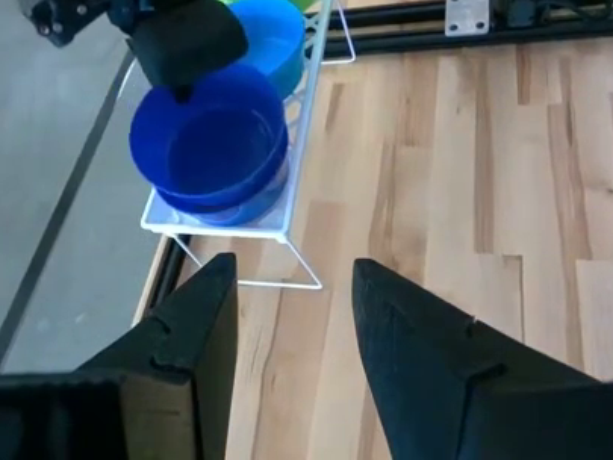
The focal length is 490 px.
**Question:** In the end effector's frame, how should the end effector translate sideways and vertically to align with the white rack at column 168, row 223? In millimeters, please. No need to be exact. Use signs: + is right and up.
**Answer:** -86, -114

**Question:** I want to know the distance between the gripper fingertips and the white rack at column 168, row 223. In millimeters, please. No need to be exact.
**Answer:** 325

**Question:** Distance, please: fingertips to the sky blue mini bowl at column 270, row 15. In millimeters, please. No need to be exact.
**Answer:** 406

